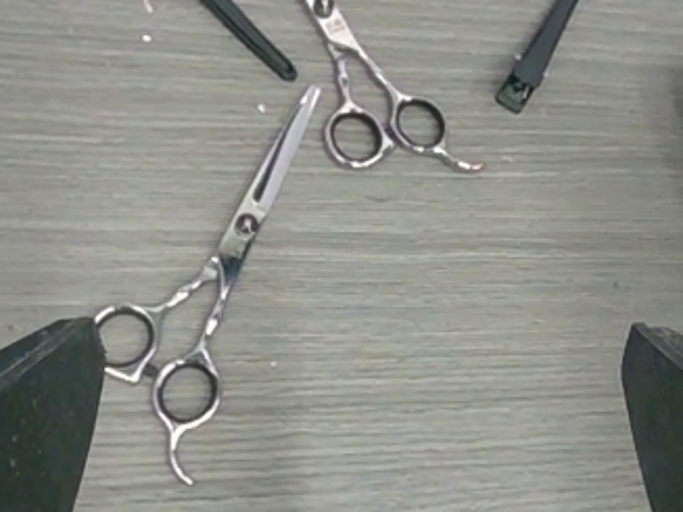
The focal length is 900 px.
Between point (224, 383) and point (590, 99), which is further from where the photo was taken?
point (590, 99)

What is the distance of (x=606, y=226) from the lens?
1.302ft

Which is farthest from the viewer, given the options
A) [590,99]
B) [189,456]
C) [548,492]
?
[590,99]

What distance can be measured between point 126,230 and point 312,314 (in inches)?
3.09

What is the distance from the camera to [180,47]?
0.379 m

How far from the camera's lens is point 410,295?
36.7 centimetres

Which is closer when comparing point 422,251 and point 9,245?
point 9,245

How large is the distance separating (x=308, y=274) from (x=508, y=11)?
166 millimetres

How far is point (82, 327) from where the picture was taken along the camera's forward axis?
0.143m

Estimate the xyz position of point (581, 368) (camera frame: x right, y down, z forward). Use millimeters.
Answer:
(100, 47, 374)

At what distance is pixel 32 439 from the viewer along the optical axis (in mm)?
120

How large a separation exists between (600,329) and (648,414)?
10.03 inches

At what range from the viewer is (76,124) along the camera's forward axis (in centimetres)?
35.8

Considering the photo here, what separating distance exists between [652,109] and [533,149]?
2.72 inches

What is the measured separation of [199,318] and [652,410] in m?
0.234

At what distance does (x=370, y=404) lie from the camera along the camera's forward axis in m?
0.350

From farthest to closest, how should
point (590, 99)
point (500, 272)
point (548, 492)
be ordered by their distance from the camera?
point (590, 99) → point (500, 272) → point (548, 492)

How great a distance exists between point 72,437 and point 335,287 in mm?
227

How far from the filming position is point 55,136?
1.164 ft

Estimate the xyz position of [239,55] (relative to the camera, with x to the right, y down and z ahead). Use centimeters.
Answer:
(-4.3, -8.6, 38.4)

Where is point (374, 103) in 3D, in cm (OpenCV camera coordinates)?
(1.5, -6.6, 39.0)

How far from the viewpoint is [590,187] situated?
1.318 feet

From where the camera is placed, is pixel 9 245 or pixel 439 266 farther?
pixel 439 266
